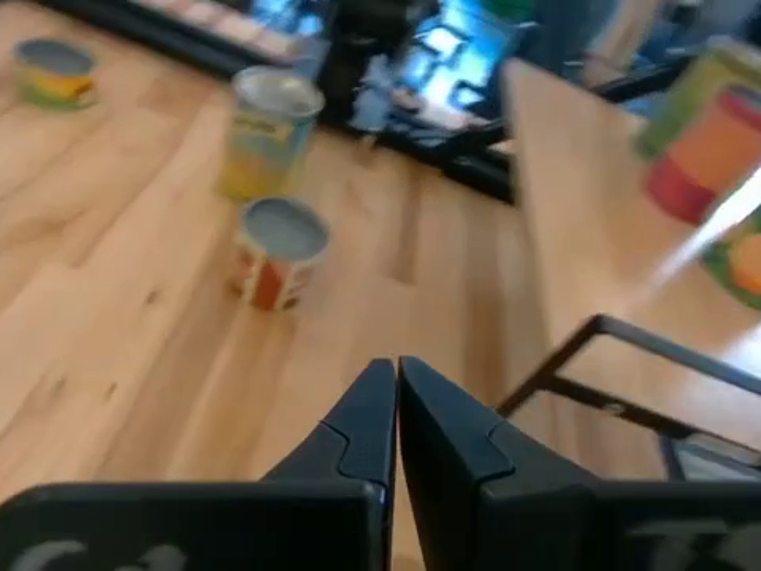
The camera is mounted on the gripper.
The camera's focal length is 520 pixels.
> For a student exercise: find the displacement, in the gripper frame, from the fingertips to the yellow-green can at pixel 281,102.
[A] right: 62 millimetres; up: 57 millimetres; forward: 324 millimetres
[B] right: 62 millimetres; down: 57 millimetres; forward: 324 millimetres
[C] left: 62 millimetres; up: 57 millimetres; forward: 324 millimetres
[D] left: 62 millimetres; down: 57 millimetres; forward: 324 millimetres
C
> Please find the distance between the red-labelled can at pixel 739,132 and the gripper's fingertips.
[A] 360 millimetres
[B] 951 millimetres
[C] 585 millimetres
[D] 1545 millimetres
A
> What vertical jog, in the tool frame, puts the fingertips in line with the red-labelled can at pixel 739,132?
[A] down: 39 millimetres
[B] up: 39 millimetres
B
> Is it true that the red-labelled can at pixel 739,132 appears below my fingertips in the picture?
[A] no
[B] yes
A
